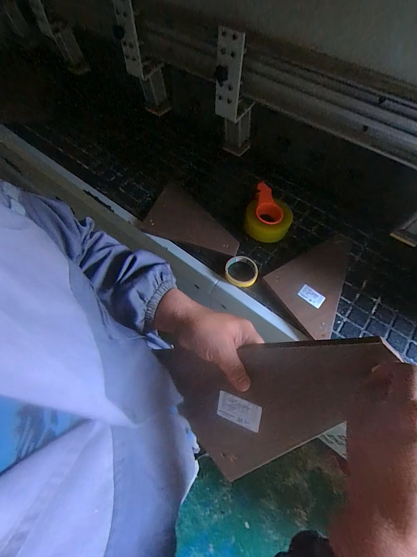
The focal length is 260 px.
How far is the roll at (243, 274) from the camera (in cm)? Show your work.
Opposite edges: (224, 272), (258, 272)
Real size ≈ 9.3 cm
Size in the image = 258 - 224 = 34 px
Distance = focal length × real size / size in the image = 260 × 9.3 / 34 = 71.1 cm
